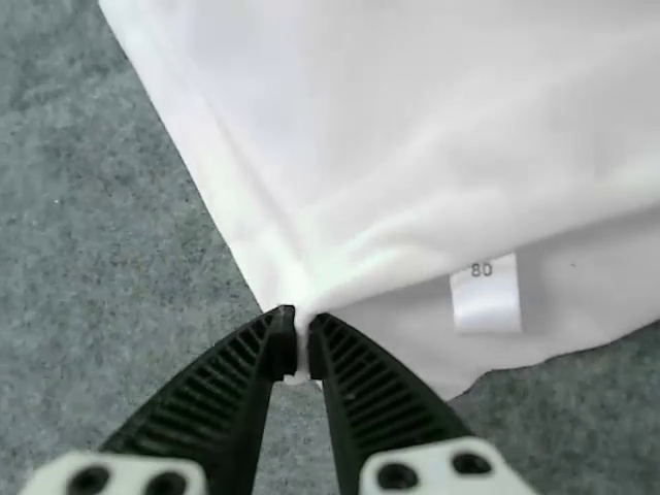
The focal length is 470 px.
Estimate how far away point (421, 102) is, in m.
0.118
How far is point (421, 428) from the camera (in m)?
0.084
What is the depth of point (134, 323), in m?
0.165
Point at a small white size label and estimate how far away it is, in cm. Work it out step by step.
Pixel: (485, 294)
Endpoints: (482, 261), (488, 332)
Size in the image = √((488 − 482)² + (332 − 261)²) = 71 px
Real size ≈ 1.8 cm
Depth = focal length × real size ÷ size in the image = 470 × 1.8 ÷ 71 = 11.9 cm
